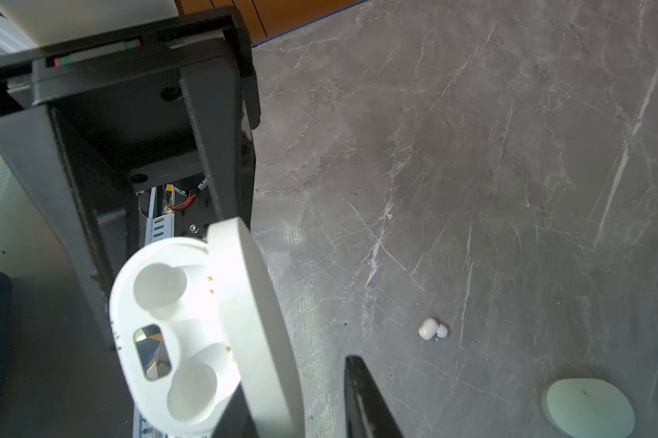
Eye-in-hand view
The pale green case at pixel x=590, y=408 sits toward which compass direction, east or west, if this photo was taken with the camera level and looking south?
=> west
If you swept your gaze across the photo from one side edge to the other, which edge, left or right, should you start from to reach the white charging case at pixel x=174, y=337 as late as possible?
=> right
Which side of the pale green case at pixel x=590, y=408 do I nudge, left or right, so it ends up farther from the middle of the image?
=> left
